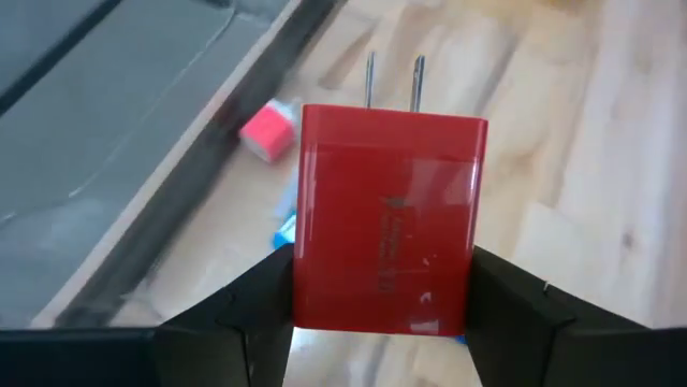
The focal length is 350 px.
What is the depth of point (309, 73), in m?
0.305
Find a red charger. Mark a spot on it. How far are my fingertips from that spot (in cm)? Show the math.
Where the fingertips would meet: pixel (377, 258), depth ≈ 11.0 cm
Red charger: pixel (389, 215), depth ≈ 8.3 cm
Ahead = object depth − fingertip depth = 8.3 − 11.0 = -2.7 cm
Right of the fingertips ≈ 0.0 cm
Down from the fingertips ≈ -1.5 cm
Total distance = √(ahead² + right² + down²) = √((-2.7)² + 0.0² + (-1.5)²) = 3.1 cm
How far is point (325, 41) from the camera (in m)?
0.320
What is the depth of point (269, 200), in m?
0.258
